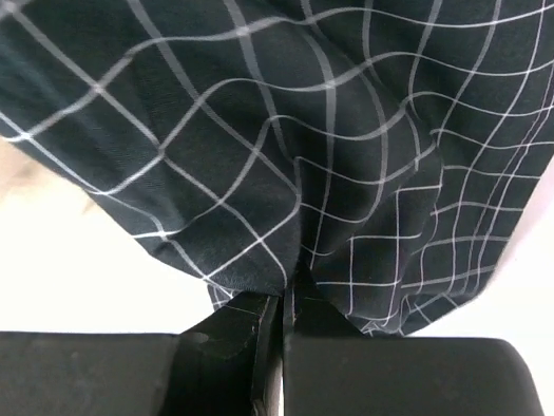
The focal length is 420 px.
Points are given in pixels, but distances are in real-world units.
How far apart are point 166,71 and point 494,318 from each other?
19.0cm

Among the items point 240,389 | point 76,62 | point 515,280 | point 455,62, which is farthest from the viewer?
point 515,280

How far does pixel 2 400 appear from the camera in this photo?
3.3 cm

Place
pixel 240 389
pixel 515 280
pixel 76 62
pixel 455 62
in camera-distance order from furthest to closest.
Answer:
pixel 515 280, pixel 455 62, pixel 76 62, pixel 240 389

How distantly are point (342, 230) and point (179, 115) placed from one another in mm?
68

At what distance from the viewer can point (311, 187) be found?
0.445 ft

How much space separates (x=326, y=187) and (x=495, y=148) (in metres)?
0.09

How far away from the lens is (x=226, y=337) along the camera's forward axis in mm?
76

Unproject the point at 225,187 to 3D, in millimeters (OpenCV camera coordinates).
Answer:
(-14, -5, 114)

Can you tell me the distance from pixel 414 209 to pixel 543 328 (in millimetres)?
97

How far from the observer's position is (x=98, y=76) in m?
0.10

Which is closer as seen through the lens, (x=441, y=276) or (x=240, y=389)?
(x=240, y=389)

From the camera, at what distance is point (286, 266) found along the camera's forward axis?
0.386ft

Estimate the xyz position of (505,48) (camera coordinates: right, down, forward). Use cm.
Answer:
(8.0, -5.6, 14.0)

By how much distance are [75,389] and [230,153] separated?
86mm

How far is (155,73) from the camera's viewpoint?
0.10 m

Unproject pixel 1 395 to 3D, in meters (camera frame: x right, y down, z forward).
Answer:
(-0.021, 0.014, 0.033)

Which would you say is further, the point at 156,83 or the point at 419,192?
the point at 419,192

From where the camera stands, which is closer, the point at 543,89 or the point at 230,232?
the point at 230,232

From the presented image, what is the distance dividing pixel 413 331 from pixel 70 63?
0.625 ft

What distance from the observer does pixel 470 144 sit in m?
0.17

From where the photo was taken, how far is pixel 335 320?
0.282ft

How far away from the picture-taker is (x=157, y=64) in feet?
0.34
